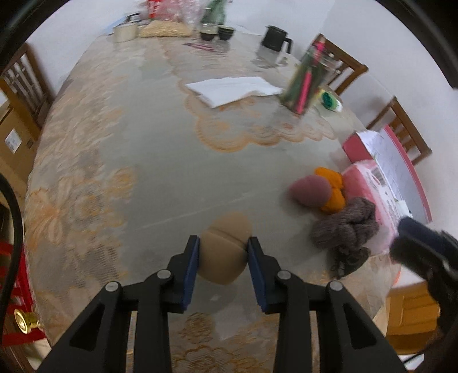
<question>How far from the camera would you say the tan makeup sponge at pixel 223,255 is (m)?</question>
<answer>About 0.111 m.</answer>
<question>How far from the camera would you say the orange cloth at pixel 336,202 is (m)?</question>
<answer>About 0.189 m.</answer>
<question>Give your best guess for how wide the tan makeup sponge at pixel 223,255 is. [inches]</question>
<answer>My estimate is 1.2 in.</answer>
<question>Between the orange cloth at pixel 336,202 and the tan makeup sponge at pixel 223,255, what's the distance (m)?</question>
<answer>Just about 0.168 m.</answer>
